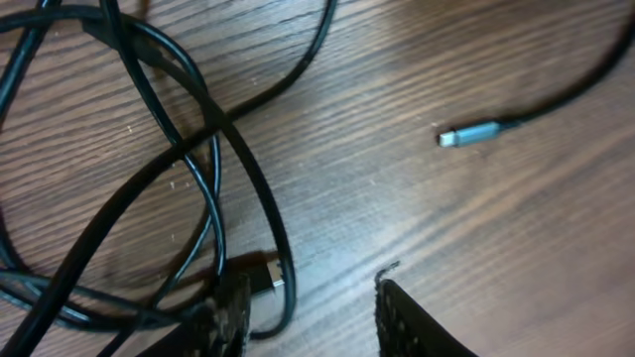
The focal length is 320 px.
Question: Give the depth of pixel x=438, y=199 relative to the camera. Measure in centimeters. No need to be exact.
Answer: 18 centimeters

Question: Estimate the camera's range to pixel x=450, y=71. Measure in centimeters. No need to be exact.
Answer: 16 centimeters

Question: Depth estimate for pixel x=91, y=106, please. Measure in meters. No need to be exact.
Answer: 0.14 meters

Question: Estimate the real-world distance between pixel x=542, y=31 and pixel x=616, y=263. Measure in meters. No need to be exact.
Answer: 0.17 meters

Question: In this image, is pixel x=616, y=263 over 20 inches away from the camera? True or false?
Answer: false

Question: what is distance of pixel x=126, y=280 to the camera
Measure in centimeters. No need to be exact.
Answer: 16 centimeters

